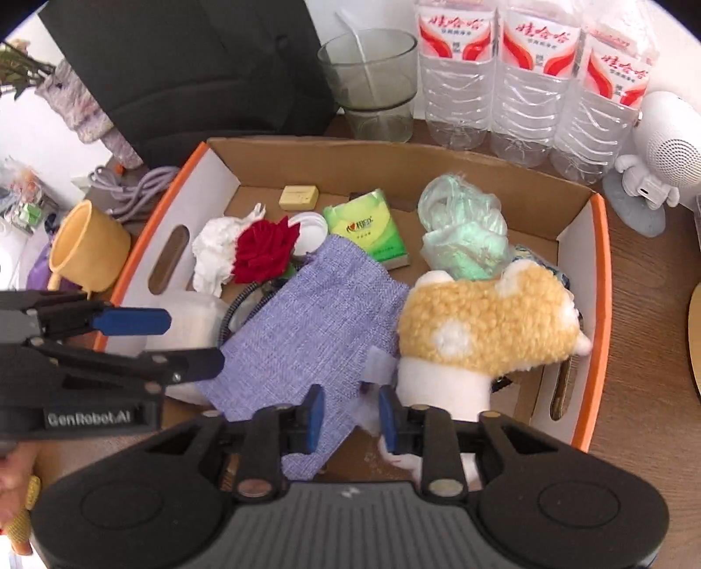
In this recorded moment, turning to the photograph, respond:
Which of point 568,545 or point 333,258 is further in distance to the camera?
point 333,258

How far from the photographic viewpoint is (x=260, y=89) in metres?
0.210

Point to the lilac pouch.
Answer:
(306,315)

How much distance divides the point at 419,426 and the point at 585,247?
0.566 feet

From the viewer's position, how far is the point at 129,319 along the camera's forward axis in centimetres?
18.0

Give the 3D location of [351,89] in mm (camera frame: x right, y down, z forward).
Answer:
(0, -191, 226)

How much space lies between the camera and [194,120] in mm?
260

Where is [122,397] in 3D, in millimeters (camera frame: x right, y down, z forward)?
(-84, 30, 95)

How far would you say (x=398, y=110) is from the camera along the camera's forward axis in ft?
0.813

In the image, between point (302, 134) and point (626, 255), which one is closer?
point (626, 255)

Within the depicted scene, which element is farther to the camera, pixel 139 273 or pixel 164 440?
pixel 139 273

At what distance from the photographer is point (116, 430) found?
0.092 m

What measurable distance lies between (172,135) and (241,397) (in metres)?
0.313

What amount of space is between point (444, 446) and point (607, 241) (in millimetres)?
170

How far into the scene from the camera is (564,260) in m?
0.204

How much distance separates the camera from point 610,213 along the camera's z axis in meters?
0.225

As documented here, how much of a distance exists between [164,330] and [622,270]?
1.223 ft

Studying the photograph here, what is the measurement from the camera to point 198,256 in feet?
0.884
